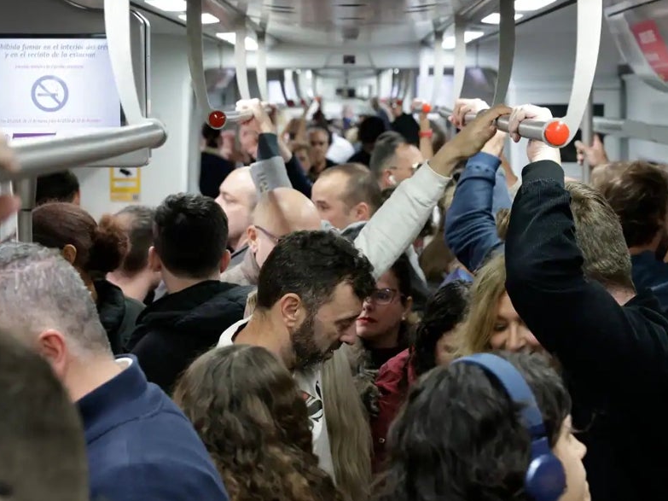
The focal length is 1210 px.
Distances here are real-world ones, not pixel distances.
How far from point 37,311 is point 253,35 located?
16.9 feet

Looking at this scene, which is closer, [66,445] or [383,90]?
[66,445]

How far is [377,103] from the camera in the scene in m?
20.3

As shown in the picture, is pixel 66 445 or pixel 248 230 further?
pixel 248 230

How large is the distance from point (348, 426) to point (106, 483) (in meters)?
1.21

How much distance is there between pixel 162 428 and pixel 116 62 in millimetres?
1195

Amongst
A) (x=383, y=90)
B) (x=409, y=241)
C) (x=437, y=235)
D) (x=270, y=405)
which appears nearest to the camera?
(x=270, y=405)

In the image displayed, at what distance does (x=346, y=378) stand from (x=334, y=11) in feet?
9.35

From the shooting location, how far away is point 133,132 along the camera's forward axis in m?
2.17

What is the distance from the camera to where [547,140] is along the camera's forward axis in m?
2.48

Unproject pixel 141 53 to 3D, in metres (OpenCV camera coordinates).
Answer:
(-0.68, -0.70, 4.28)

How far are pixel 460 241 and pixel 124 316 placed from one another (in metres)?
1.30

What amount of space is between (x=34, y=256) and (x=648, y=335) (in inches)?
47.3

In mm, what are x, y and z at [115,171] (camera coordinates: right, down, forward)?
(-1342, -482, 7459)

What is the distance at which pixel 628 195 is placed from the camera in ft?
10.8

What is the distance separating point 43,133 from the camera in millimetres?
4072

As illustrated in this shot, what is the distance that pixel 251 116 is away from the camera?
14.0ft

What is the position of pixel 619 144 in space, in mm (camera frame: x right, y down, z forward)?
(2396, -887, 10092)

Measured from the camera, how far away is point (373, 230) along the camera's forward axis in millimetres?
3571

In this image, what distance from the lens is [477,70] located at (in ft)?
28.6

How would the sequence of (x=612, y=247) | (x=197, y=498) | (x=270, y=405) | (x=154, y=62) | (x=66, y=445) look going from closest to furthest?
(x=66, y=445), (x=197, y=498), (x=270, y=405), (x=612, y=247), (x=154, y=62)

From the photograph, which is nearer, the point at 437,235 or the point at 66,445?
the point at 66,445

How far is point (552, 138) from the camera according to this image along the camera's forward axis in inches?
97.0
